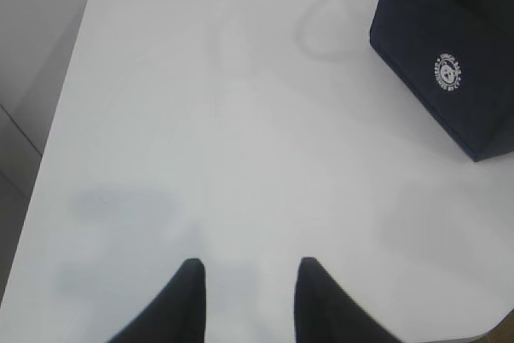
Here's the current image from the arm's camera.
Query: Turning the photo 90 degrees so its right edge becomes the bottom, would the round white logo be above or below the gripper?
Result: below
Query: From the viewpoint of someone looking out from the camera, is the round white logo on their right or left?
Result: right
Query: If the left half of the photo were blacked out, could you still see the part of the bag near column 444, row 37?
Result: yes
